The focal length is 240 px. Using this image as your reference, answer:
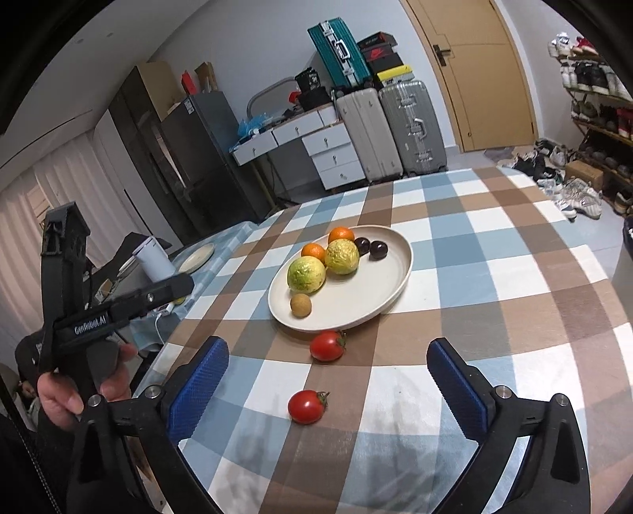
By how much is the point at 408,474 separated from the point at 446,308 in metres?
0.163

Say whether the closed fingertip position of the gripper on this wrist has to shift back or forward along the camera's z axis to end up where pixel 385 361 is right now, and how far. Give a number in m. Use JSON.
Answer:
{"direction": "forward", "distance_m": 0.081}

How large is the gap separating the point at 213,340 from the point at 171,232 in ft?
10.714

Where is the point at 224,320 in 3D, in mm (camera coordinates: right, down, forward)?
(-171, 77, 370)

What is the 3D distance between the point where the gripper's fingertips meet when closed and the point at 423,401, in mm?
108

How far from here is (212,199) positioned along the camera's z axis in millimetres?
2150

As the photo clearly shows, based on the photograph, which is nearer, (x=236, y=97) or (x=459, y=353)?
(x=459, y=353)

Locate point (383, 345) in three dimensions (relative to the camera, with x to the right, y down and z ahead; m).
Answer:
(0.054, 0.071, 0.225)

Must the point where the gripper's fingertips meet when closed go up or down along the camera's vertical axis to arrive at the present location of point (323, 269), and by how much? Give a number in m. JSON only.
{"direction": "up", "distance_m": 0.042}

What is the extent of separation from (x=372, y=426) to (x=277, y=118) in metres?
2.221

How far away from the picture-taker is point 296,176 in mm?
2271

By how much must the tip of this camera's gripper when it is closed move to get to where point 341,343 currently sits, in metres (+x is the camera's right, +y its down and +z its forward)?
(0.012, 0.030, 0.095)

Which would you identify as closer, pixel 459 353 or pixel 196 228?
pixel 459 353

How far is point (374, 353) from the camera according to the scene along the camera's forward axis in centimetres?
22.2

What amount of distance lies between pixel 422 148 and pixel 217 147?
5.510ft

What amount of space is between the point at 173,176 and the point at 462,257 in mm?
2780

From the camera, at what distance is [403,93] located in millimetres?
1244

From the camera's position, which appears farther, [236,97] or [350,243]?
[236,97]

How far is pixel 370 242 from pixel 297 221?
11.13 inches

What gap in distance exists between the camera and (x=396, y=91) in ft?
4.099

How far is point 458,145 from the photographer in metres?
1.807

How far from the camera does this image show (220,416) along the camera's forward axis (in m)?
0.221

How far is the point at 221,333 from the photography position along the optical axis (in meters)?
0.342

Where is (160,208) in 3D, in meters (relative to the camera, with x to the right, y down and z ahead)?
(-2.069, -0.804, 2.408)

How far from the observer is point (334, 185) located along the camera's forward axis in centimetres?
187.3

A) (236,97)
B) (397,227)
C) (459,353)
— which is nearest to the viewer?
(459,353)

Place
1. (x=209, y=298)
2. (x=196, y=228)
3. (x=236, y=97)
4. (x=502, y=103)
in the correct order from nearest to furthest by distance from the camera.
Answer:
(x=209, y=298)
(x=502, y=103)
(x=236, y=97)
(x=196, y=228)
